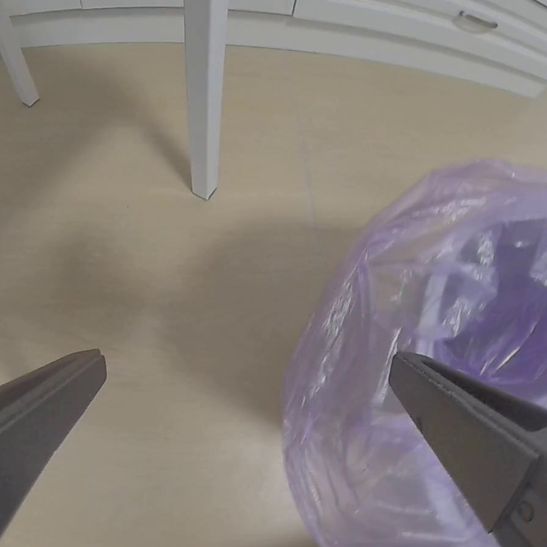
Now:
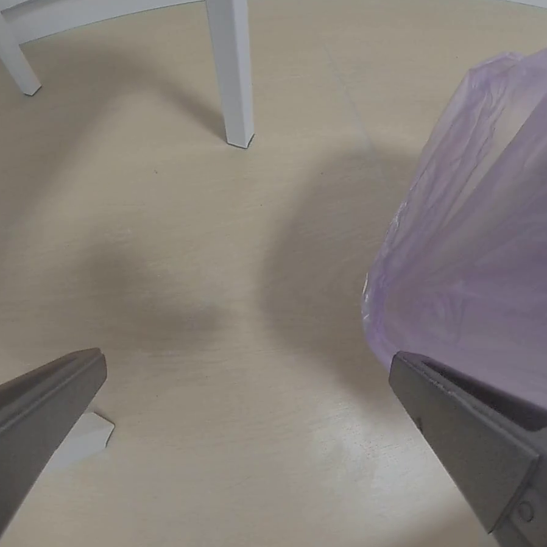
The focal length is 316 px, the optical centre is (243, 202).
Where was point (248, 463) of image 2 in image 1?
[165, 458]
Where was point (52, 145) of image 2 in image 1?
[41, 161]
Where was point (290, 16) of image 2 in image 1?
[274, 75]
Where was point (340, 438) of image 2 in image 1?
[240, 451]
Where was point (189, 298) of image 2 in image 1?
[138, 319]
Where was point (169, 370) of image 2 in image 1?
[114, 375]
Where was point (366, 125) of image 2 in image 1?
[314, 195]
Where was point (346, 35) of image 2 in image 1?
[319, 104]
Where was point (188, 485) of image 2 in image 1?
[116, 469]
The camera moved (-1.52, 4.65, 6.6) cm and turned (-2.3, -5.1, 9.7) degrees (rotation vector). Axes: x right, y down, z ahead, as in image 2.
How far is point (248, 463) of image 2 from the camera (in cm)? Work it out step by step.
Match in image 1: (165, 458)
Lens distortion: too large to triangulate
Depth by eye: about 21.4 cm
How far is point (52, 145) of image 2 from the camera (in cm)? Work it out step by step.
Match in image 1: (41, 161)
Lens distortion: too large to triangulate
Depth by eye: about 38.6 cm
